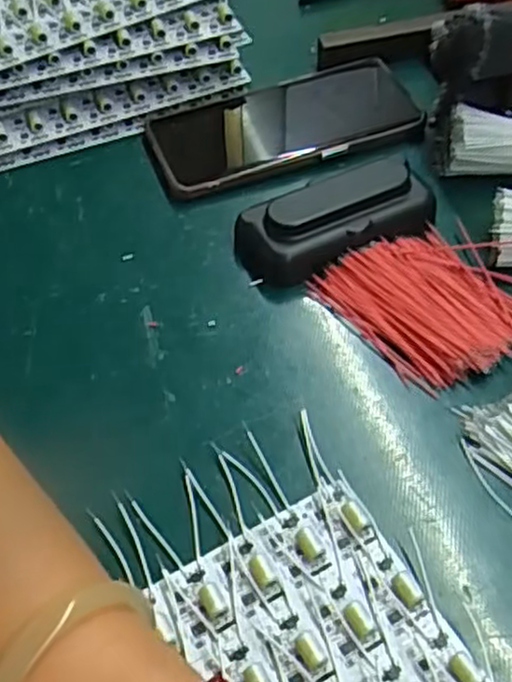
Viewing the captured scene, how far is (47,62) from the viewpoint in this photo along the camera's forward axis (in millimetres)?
453

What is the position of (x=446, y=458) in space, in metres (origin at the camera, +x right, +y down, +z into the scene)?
(0.084, 0.052, 0.325)

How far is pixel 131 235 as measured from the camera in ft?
1.371

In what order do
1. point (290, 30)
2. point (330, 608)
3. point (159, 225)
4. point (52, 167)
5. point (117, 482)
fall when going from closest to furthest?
point (330, 608) < point (117, 482) < point (159, 225) < point (52, 167) < point (290, 30)

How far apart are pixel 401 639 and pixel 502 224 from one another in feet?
0.679

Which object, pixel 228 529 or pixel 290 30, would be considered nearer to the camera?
pixel 228 529

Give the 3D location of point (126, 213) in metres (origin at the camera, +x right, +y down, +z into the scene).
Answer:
(-0.076, -0.074, 0.430)

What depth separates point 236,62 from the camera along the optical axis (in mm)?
482

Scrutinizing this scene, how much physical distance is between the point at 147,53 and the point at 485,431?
0.313 meters

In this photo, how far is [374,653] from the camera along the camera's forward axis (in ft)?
0.901

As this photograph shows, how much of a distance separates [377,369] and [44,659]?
201 mm

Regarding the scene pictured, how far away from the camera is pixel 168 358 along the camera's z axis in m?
0.366

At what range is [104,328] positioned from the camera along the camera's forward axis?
14.91 inches

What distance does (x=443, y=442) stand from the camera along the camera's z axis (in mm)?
329

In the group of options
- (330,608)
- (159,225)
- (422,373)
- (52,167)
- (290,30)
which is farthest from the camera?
(290,30)

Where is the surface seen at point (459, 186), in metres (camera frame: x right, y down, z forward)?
(0.119, -0.090, 0.432)

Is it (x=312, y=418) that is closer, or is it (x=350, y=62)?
(x=312, y=418)

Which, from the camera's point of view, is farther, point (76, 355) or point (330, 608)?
point (76, 355)

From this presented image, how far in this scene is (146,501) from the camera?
316 millimetres

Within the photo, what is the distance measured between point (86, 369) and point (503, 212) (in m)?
0.222

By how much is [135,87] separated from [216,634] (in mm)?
340

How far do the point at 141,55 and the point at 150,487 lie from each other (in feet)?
0.939

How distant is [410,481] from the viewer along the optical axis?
318 millimetres
